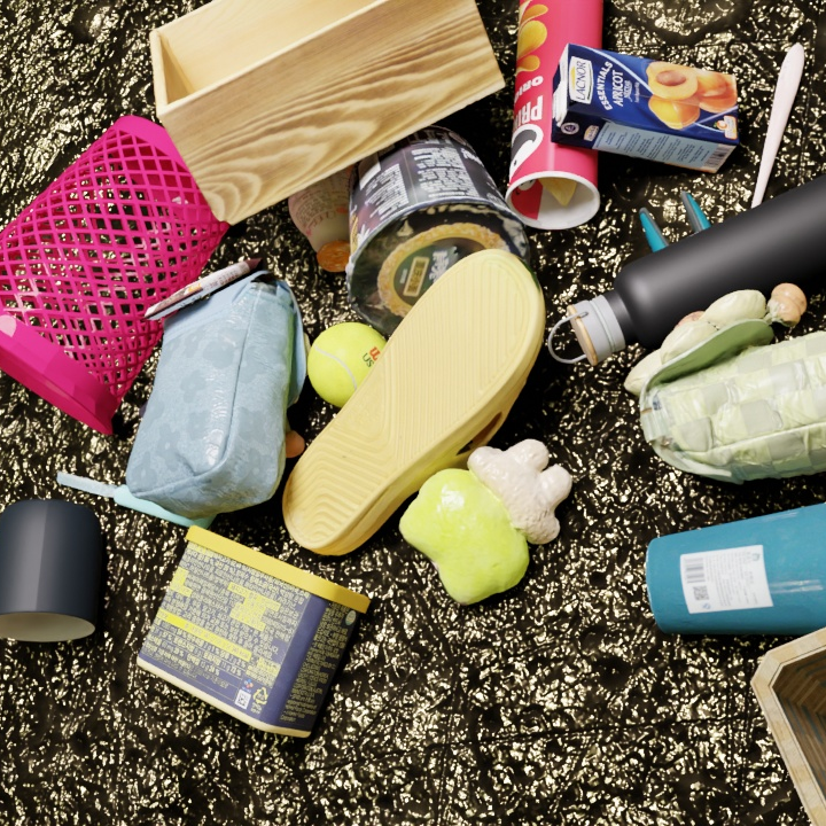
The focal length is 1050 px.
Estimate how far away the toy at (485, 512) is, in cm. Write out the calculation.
Edges: (439, 578), (570, 474)
Real size ≈ 11.2 cm
Size in pixels = √((570 − 439)² + (578 − 474)²) = 167 px
Distance from the camera = focal length × real size ÷ size in pixels = 1050 × 11.2 ÷ 167 = 70.4 cm
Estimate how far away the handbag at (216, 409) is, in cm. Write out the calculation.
Edges: (256, 270), (192, 517)
Real size ≈ 19.4 cm
Size in pixels = √((256 − 192)² + (517 − 270)²) = 255 px
Distance from the camera = focal length × real size ÷ size in pixels = 1050 × 19.4 ÷ 255 = 79.9 cm
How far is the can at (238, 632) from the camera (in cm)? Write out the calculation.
Edges: (162, 600), (335, 672)
Real size ≈ 13.2 cm
Size in pixels = √((335 − 162)² + (672 − 600)²) = 187 px
Distance from the camera = focal length × real size ÷ size in pixels = 1050 × 13.2 ÷ 187 = 74.1 cm
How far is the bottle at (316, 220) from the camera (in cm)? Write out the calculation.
Edges: (342, 169), (339, 273)
Real size ≈ 8.6 cm
Size in pixels = √((342 − 339)² + (273 − 169)²) = 104 px
Distance from the camera = focal length × real size ÷ size in pixels = 1050 × 8.6 ÷ 104 = 86.8 cm
